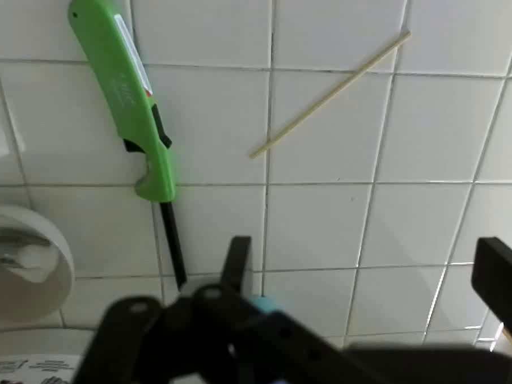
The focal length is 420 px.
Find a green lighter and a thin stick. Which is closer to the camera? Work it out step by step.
Green lighter: pixel (132, 107), depth ~ 34.2 cm
Thin stick: pixel (330, 96), depth ~ 38.2 cm
Comparison: 34.2 < 38.2
Closer: green lighter
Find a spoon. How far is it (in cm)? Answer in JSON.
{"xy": [7, 249], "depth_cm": 38.5}
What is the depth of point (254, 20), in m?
0.34
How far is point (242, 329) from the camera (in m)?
0.09
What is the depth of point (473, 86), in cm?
39.6
